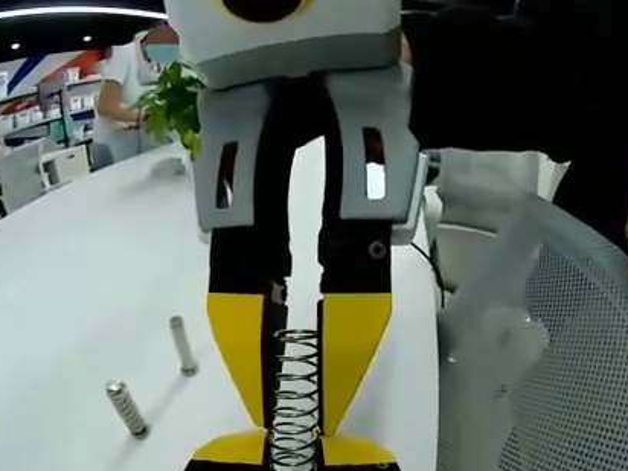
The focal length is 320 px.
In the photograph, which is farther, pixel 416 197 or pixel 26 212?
pixel 26 212

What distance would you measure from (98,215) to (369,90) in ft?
2.352

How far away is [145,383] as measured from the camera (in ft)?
0.755

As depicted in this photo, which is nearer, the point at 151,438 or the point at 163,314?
the point at 151,438

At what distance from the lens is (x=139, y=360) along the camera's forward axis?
9.97 inches

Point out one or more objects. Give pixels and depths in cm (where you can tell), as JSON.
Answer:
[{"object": "spring", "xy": [296, 412]}, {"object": "pin", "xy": [183, 343], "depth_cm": 23.3}]

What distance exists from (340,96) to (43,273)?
541 millimetres

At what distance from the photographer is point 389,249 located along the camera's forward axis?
0.096 meters

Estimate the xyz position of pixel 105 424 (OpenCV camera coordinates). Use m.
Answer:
(-0.167, 0.145, 0.184)

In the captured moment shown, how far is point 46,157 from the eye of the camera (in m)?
2.228

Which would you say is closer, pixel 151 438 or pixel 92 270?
pixel 151 438

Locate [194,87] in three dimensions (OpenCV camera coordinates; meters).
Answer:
(-0.270, -0.355, 0.662)

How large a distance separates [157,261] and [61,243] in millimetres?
276

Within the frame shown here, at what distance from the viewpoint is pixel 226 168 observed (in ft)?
0.371

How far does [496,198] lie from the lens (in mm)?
1162

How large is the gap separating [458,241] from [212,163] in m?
1.272

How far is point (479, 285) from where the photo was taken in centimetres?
29.0

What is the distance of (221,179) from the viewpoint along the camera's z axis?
0.370 feet
